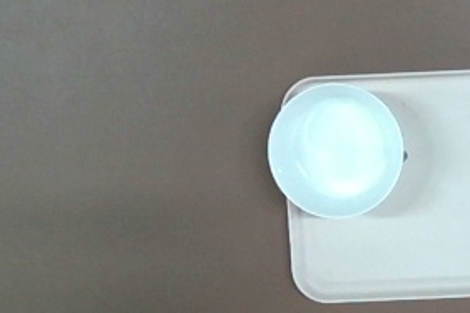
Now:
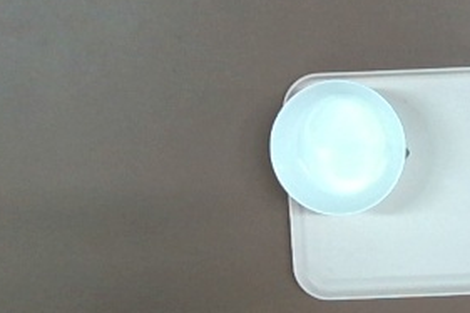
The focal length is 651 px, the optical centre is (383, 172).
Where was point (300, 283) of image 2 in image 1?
[298, 286]
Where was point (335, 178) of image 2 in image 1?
[333, 181]
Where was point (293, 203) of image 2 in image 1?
[291, 206]
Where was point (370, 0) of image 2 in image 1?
[368, 4]
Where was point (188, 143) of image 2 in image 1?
[186, 146]
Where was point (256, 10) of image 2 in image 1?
[254, 14]
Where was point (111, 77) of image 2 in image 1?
[109, 81]
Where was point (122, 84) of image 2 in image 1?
[121, 88]
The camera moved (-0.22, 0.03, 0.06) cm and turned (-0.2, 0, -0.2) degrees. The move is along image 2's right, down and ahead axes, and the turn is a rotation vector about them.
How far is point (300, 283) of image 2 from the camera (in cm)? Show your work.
Match in image 1: (298, 286)
Lens distortion: small
Without the rotation = (298, 286) rotated by (0.2, 0, 0.2) degrees = (298, 283)
Shift in x = 298 − 300 = -2 px, too small to triangulate
Depth ≈ 64.0 cm
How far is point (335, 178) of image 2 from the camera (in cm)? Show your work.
Match in image 1: (333, 181)
Lens distortion: small
Without the rotation = (333, 181) rotated by (0.2, 0, 0.2) degrees = (333, 179)
Shift in x = 333 − 335 = -2 px, too small to triangulate
Depth ≈ 60.6 cm
